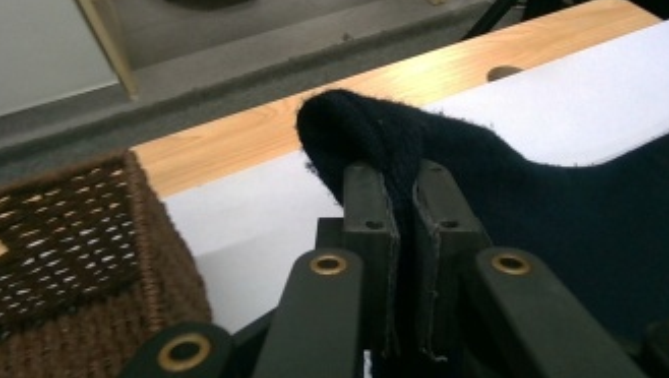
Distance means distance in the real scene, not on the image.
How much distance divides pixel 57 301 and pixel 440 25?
1.56 metres

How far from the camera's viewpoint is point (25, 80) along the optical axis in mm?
1231

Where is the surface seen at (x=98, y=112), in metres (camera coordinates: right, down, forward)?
(-0.726, -0.236, 1.358)

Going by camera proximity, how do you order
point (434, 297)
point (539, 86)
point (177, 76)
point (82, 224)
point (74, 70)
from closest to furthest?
point (434, 297) → point (82, 224) → point (539, 86) → point (74, 70) → point (177, 76)

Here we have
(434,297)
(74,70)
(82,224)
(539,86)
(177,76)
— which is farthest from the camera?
(177,76)

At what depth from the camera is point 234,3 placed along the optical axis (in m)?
1.75

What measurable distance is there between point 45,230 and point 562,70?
1.579 ft

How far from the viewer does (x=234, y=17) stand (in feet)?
5.51

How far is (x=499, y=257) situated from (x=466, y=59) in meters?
0.48

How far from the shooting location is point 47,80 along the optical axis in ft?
4.13

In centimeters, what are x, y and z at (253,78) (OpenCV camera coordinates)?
(-26.7, -36.7, 144.5)

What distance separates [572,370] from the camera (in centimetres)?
5.0

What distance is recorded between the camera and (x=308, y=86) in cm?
141.0

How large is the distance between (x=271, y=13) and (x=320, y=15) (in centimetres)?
19.2

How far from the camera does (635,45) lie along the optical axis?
18.82 inches

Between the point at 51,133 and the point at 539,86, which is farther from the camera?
the point at 51,133

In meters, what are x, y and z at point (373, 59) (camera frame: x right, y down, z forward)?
(0.133, -0.441, 1.479)

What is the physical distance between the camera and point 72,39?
47.53 inches

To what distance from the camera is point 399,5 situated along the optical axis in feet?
5.53

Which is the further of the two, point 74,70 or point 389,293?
point 74,70

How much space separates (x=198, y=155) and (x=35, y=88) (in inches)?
44.46

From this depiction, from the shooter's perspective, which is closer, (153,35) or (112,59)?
(112,59)

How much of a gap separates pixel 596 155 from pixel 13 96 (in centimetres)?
145.1
